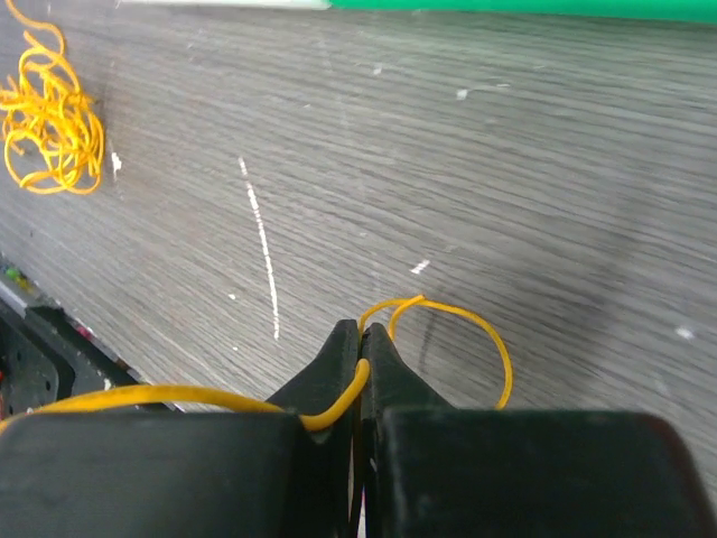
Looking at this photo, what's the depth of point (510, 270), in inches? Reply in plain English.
Point (510, 270) is at a depth of 6 inches.
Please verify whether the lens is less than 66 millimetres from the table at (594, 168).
no
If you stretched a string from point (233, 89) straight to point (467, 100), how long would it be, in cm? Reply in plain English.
distance from point (233, 89) to point (467, 100) is roughly 11 centimetres
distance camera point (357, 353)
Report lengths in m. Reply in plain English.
Point (357, 353) appears at a camera distance of 0.11 metres.
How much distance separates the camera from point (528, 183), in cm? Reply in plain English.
In camera coordinates, point (528, 183) has a depth of 15 centimetres.
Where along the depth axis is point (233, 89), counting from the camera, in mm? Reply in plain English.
Point (233, 89) sits 214 millimetres from the camera.
